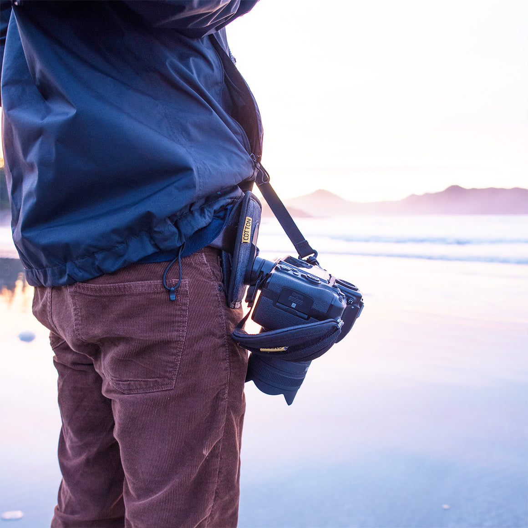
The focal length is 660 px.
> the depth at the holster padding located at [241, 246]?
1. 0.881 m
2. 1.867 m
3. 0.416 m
1
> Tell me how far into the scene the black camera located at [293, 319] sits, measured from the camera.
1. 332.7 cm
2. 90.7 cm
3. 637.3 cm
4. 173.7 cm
2
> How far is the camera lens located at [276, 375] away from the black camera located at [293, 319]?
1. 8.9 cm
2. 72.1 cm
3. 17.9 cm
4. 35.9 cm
1
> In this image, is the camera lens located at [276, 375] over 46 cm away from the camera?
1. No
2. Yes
2
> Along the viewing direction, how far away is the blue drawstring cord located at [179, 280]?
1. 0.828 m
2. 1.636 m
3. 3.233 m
1
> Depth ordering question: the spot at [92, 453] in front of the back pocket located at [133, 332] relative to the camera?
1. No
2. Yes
1
